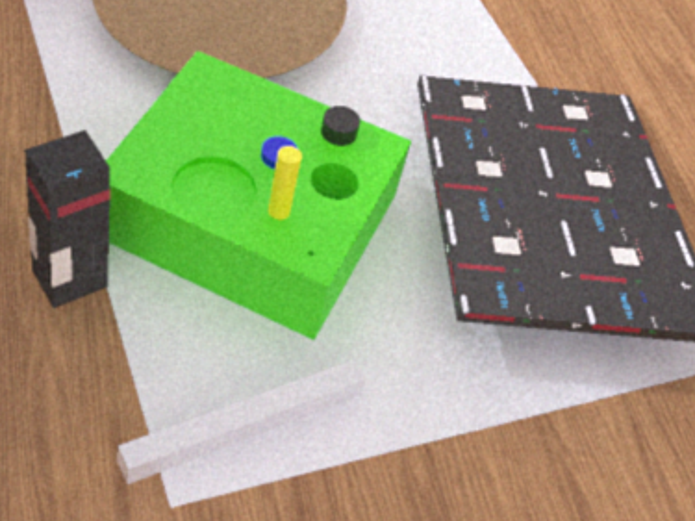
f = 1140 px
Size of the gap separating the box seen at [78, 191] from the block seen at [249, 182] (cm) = 1.3
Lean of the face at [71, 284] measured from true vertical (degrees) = 0
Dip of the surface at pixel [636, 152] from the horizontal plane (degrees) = 8
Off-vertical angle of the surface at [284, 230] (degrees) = 90
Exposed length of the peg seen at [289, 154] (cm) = 5.3
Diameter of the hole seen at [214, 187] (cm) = 5.5
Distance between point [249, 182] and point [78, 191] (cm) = 13.3
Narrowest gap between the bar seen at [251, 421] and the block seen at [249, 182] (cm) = 3.1
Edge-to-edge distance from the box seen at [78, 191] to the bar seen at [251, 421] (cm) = 11.4
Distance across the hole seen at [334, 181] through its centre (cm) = 3.2
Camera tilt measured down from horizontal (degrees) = 51
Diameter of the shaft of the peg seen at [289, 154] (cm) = 1.4
